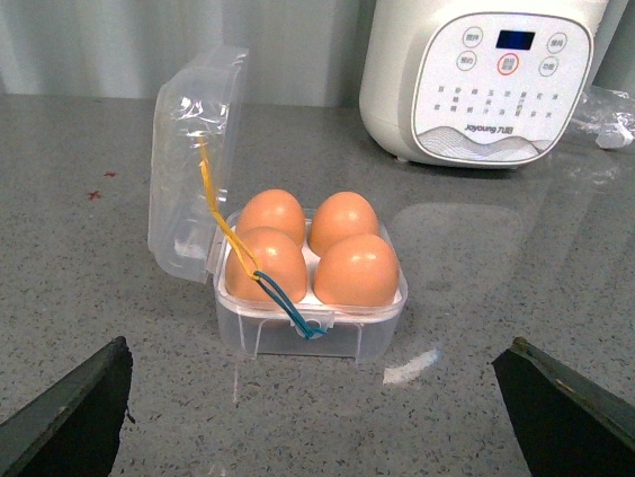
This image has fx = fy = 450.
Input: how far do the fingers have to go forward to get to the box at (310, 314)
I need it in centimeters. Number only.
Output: 9.4
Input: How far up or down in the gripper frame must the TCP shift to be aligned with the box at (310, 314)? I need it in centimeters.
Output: down by 5.9
